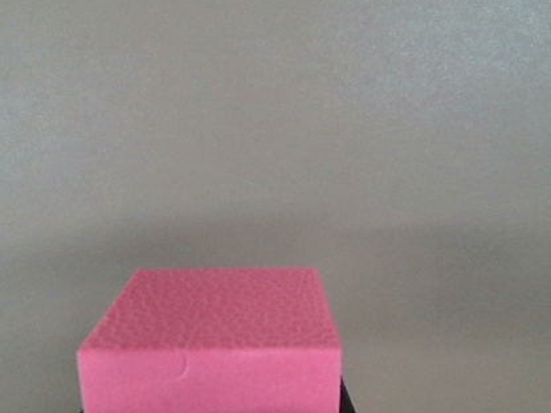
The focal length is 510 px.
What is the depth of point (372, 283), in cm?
29.1
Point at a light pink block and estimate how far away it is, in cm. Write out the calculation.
Position in the image: (208, 367)
Opposite edges: (82, 395), (338, 395)
Size in pixels = 338 - 82 = 256 px
Physical size ≈ 6.1 cm
Depth = focal length × physical size / size in pixels = 510 × 6.1 / 256 = 12.2 cm
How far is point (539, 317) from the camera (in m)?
0.285
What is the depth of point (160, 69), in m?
0.286
